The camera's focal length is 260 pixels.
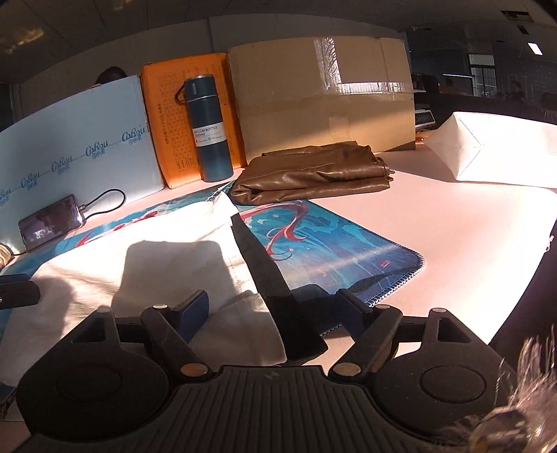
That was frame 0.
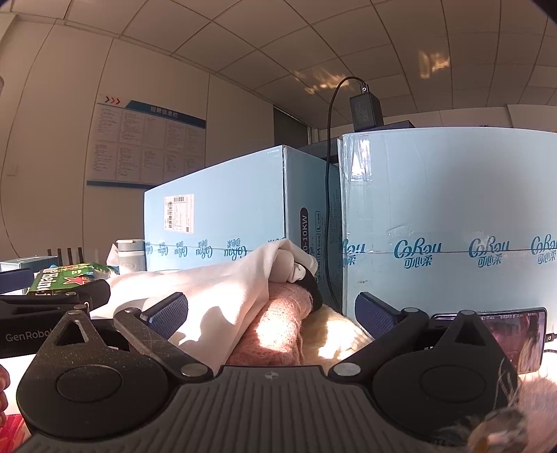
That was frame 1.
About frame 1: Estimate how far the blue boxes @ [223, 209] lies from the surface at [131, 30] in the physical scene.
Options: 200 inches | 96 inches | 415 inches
96 inches
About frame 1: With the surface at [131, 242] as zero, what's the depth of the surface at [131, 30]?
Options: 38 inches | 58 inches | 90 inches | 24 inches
38 inches
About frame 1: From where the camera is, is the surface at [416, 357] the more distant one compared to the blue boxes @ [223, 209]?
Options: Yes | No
No
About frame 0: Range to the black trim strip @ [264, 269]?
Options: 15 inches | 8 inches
8 inches
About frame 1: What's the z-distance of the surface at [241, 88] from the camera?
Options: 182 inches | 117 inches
117 inches
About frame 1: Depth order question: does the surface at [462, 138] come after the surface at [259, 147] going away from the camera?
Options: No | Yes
No
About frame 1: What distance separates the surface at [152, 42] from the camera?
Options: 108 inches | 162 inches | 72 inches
72 inches
